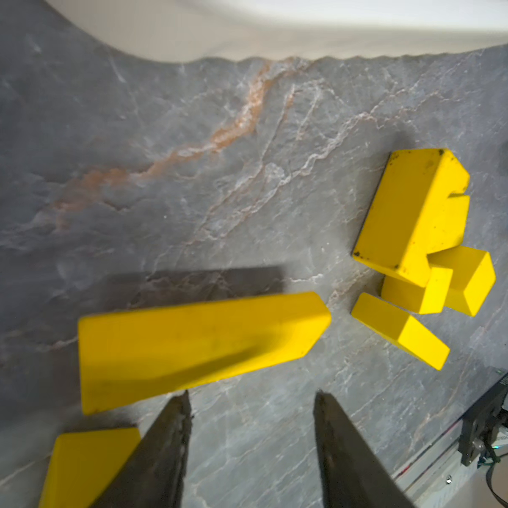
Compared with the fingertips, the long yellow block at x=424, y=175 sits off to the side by 85 millimetres right.
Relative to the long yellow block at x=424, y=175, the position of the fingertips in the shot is lower.
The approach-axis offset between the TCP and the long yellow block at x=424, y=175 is 74 millimetres.
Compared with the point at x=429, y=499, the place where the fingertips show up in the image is higher.
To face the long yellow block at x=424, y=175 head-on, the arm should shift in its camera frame up.
